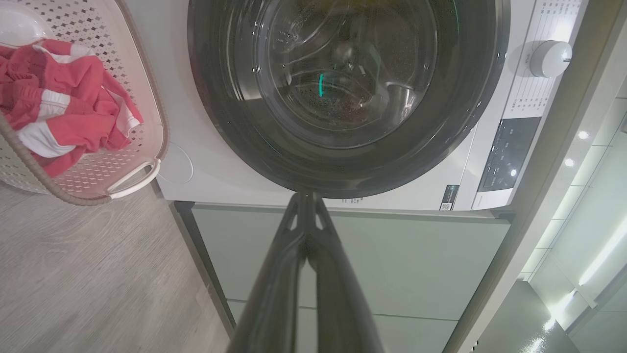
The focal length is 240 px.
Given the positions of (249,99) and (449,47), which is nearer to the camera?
(449,47)

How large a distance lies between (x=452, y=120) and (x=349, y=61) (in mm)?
209

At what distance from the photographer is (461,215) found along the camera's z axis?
1.838 ft

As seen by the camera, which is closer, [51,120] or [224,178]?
[51,120]

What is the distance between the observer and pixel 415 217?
22.67 inches

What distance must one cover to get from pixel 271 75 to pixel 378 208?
36.3 centimetres

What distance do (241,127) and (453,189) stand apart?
17.91 inches

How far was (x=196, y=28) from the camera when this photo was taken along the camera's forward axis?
37.5 cm

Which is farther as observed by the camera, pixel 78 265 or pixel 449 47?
pixel 78 265

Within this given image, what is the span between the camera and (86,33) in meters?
0.377

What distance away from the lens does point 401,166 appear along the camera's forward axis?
0.459 meters

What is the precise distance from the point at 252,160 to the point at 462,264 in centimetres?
60.2

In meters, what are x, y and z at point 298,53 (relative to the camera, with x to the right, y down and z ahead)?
(-0.030, -0.247, 0.443)

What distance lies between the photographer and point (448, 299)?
71.2cm

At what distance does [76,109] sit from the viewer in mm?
281

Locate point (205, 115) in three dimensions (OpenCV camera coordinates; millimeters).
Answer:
(-223, -145, 492)

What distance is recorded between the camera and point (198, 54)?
39.2cm

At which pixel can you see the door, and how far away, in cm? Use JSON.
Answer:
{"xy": [235, 122], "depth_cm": 44.6}
